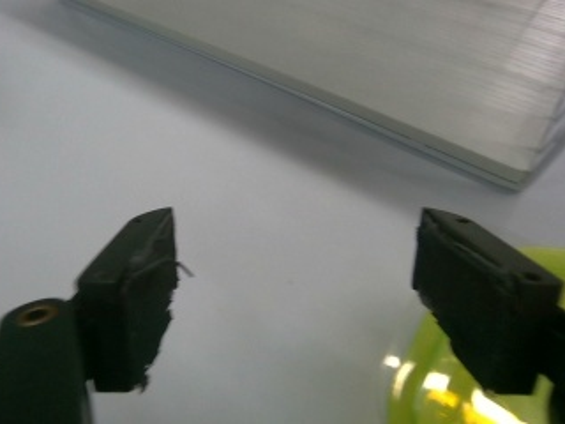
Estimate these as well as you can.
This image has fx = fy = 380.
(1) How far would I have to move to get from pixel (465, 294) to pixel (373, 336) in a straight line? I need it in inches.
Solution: 4.0 inches
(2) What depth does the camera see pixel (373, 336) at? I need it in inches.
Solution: 6.9 inches
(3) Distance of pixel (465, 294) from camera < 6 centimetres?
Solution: no
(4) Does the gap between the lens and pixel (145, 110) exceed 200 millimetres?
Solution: yes
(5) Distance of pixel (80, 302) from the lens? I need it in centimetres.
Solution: 6.5 centimetres
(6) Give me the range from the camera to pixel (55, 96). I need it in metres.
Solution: 0.266 metres
